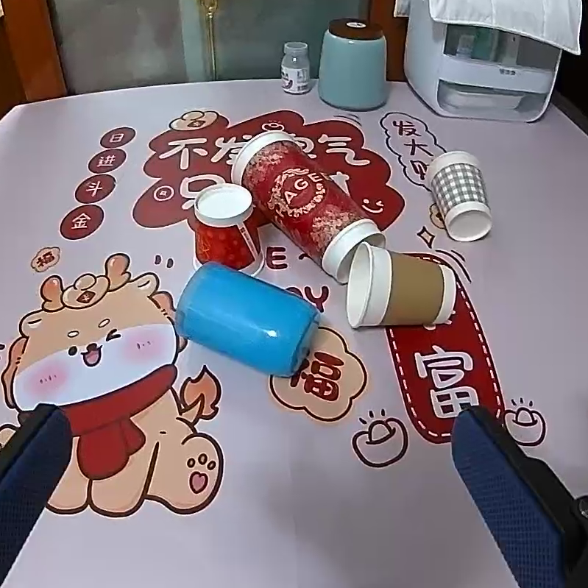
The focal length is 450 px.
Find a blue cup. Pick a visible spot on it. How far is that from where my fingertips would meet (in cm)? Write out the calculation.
Where the fingertips would meet: pixel (255, 399), depth ≈ 13.1 cm
Blue cup: pixel (245, 320), depth ≈ 34.7 cm
Forward = object depth - fingertip depth = 34.7 - 13.1 = 21.6 cm
Right of the fingertips ≈ -0.8 cm
Down from the fingertips ≈ -0.5 cm
Straight-line distance = √(forward² + right² + down²) = √(21.6² + (-0.8)² + (-0.5)²) = 21.6 cm
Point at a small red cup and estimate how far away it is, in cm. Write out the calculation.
Location: (224, 228)
Edges: (192, 227), (257, 226)
Size in the image = √((257 - 192)² + (227 - 226)²) = 65 px
True size ≈ 6.0 cm
Distance = focal length × true size / size in the image = 450 × 6.0 / 65 = 41.5 cm
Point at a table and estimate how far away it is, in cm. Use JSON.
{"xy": [260, 578], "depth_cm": 26.1}
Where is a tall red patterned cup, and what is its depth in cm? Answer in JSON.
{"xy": [307, 204], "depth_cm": 42.1}
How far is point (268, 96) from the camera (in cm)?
73.8
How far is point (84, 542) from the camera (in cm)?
27.5
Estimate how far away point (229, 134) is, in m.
0.646
